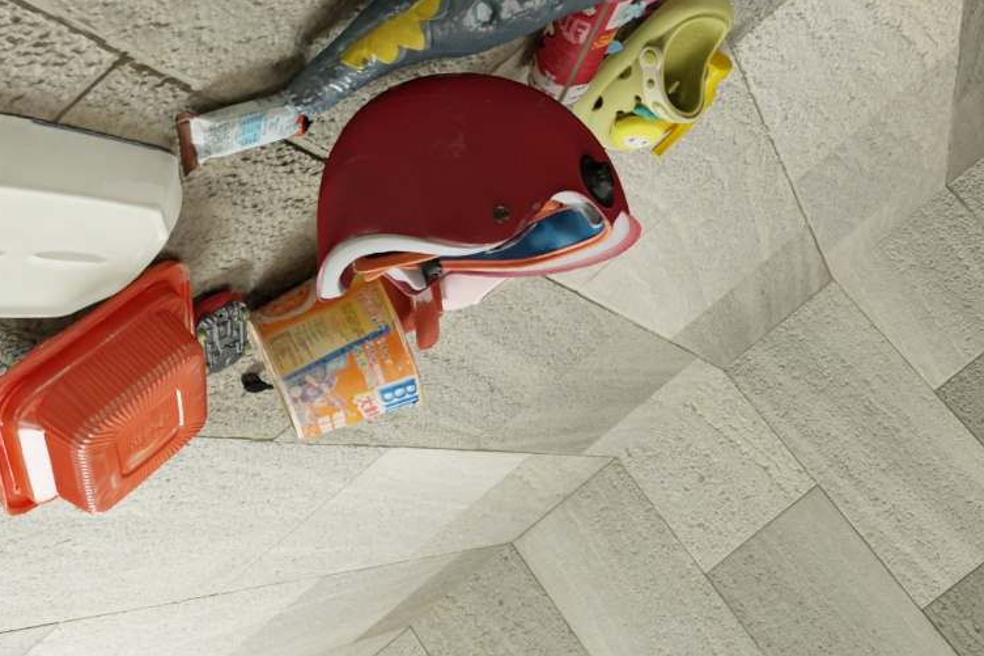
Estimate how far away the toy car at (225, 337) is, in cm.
101.8
